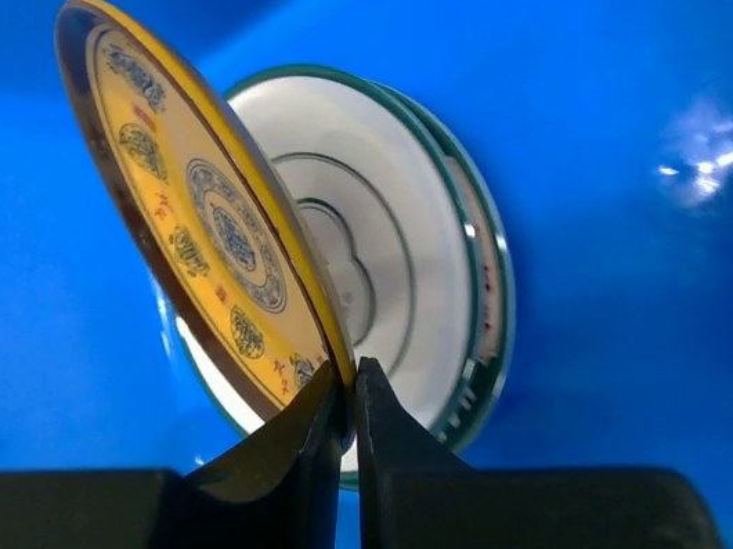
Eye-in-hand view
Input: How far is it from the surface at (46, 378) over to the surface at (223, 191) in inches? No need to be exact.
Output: Approximately 8 in
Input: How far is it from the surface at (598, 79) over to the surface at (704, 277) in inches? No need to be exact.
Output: Approximately 3 in
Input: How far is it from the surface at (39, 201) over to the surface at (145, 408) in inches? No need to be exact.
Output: Approximately 5 in
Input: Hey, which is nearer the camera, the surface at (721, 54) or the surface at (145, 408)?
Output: The surface at (721, 54)
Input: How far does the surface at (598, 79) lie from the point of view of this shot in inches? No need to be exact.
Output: Approximately 7 in
